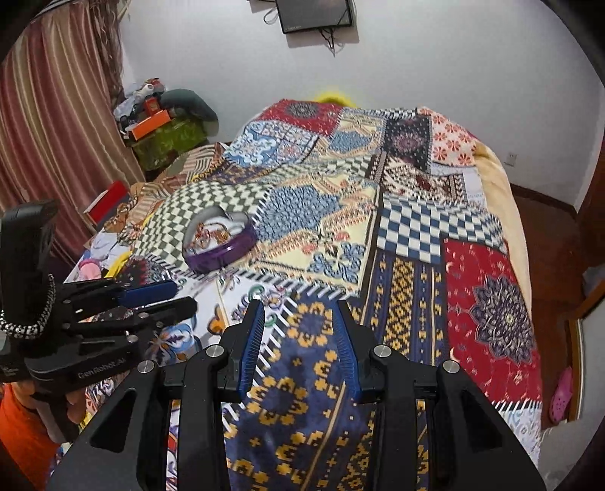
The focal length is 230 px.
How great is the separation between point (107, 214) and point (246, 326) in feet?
4.354

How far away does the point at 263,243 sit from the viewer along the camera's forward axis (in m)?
0.306

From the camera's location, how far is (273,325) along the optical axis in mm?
193

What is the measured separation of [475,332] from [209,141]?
2.063m

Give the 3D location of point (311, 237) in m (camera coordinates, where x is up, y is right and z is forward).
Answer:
(0.014, 0.018, 0.262)

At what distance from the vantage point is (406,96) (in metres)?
1.019

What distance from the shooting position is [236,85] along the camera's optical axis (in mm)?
1278

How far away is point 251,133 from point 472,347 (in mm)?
654

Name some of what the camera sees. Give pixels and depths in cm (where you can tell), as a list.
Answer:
- cluttered side table [165,128]: 126.6 cm
- beaded bracelet [34,321]

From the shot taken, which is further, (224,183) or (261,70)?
(261,70)

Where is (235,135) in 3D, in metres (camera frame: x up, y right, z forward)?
(0.891, -0.467, 1.633)

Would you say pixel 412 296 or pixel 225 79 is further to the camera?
pixel 225 79

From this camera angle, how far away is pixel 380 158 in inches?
16.69

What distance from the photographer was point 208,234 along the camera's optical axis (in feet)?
0.994

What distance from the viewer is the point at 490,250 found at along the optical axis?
23.1 centimetres

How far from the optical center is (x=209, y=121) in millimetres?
1558

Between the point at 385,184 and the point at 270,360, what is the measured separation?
34.3 cm

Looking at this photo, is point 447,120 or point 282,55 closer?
point 447,120
